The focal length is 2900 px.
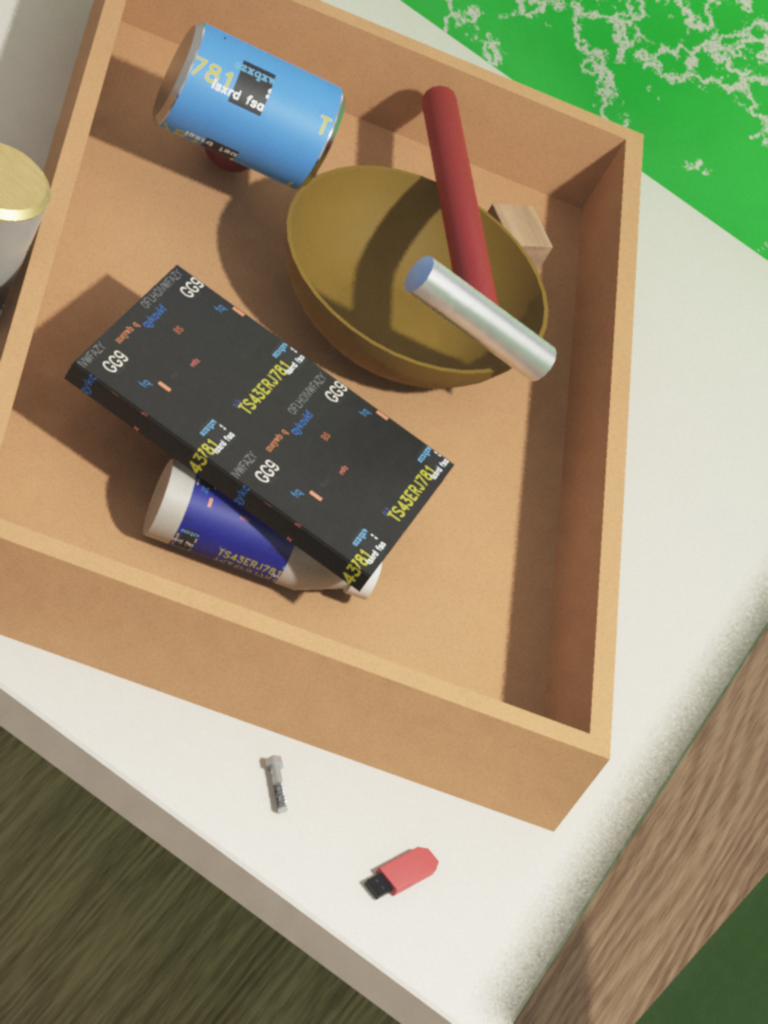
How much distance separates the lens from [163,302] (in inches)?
70.64

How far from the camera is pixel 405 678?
5.415ft

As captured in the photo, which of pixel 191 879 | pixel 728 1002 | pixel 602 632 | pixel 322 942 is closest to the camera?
pixel 322 942

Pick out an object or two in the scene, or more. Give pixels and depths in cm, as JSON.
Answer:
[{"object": "book", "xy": [262, 424], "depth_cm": 175.6}, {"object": "USB stick", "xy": [402, 872], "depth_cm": 164.6}]

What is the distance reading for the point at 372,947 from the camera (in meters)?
1.612

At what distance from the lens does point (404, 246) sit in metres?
1.996

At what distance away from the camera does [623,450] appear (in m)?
1.861

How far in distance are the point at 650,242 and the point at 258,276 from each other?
0.354 metres

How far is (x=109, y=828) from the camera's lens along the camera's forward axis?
2775mm

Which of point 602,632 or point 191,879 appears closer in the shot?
point 602,632

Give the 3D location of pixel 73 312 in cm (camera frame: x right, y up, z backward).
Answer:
(-19.7, 12.7, -184.5)

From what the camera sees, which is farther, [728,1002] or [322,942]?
[728,1002]

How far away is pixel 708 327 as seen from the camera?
83.15 inches

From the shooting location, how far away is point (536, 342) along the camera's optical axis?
1.860 metres

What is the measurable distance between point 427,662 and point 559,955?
1.193 meters

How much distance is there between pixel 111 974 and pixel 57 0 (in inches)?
39.29

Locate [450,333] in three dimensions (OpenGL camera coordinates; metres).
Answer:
(0.045, 0.121, -1.975)

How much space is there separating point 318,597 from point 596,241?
16.95 inches
